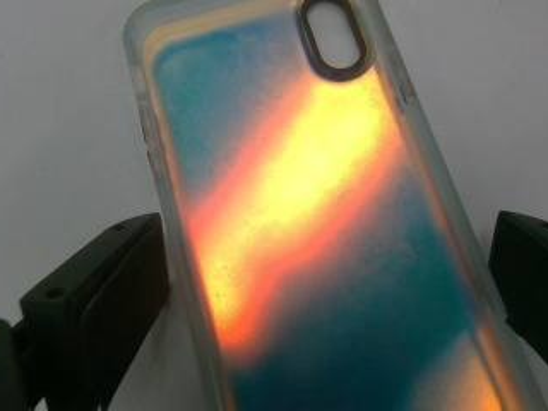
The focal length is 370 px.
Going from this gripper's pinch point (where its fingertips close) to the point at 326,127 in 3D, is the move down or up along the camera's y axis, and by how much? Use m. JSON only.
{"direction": "up", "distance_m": 0.031}

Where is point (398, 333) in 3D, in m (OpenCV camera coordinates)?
(0.033, 0.033, 0.096)

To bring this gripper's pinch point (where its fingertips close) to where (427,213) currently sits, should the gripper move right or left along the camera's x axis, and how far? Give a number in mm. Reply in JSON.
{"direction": "right", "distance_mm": 28}

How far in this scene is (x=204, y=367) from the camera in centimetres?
8.6

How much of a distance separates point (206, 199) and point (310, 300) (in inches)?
1.58

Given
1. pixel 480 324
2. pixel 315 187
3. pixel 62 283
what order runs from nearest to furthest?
pixel 62 283 → pixel 480 324 → pixel 315 187

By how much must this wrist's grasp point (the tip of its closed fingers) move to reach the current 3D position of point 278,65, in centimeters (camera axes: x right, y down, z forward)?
(-1.3, -5.1, 0.2)

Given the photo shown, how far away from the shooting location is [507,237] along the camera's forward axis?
0.079 metres

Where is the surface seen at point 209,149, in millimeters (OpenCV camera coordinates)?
(-19, -16, 109)

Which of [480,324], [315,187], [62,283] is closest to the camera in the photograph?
[62,283]

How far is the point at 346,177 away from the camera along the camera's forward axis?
0.105 metres

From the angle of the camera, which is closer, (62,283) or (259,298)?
(62,283)

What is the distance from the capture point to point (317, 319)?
0.320 feet

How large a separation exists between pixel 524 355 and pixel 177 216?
9.2cm

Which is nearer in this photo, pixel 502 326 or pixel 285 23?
pixel 502 326

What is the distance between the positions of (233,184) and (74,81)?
0.060m

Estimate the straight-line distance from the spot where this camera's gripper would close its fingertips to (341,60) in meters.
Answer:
0.053

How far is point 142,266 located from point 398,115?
8.2cm

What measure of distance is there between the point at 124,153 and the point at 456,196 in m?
0.097

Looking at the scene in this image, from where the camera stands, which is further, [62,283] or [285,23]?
[285,23]

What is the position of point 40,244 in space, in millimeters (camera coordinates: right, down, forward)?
(-65, 11, 105)

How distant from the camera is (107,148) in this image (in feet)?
0.364

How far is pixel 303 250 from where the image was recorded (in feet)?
0.333

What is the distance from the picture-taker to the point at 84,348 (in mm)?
62

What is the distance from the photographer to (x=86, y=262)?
69mm

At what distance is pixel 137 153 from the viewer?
110 mm

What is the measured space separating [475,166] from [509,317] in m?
0.044
